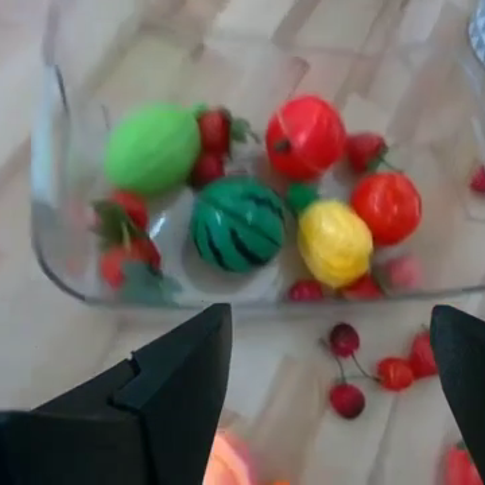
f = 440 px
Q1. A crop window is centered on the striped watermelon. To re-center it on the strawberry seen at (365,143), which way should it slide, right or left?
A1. Right.

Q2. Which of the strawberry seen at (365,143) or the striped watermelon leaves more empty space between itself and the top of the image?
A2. The striped watermelon.

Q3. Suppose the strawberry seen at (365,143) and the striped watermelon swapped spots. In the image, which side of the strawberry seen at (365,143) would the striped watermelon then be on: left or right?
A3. Right.

